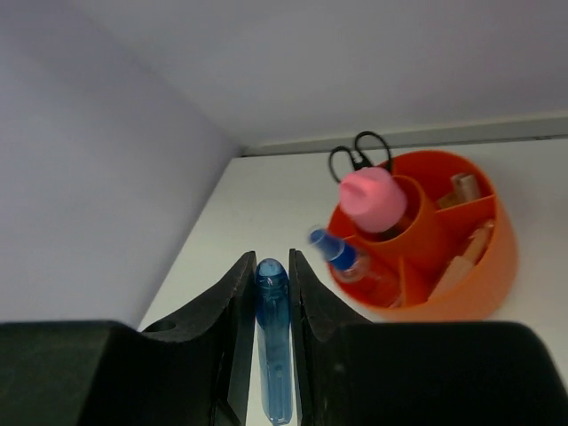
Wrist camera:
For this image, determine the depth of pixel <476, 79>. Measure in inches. approximately 14 inches
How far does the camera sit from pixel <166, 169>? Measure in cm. approximately 70 centimetres
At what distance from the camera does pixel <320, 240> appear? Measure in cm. approximately 26 centimetres
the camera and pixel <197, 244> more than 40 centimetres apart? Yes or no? yes
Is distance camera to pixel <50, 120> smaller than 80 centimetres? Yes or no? yes
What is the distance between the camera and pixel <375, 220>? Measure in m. approximately 0.25 metres
